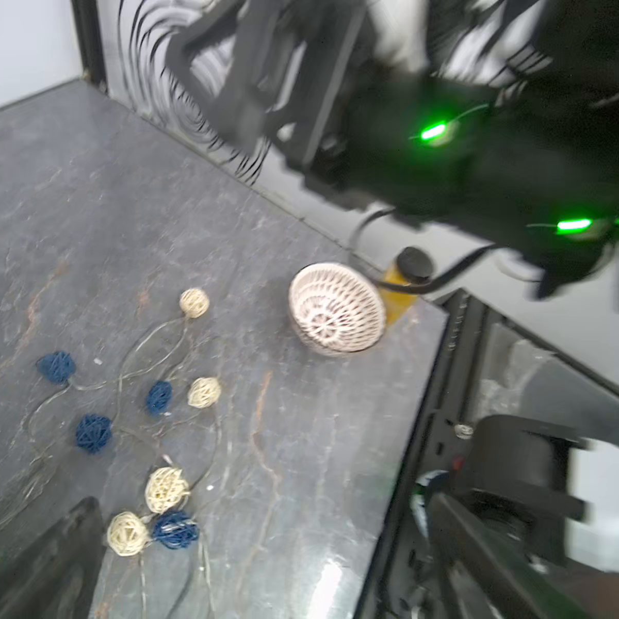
Camera view: the blue ball at (94, 430) left or right of the gripper? Format: JSON
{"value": "left"}
how much further forward from the fingertips to the blue ball at (94, 430)
Measure in mm. A rough figure will do. Format: JSON
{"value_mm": 167}
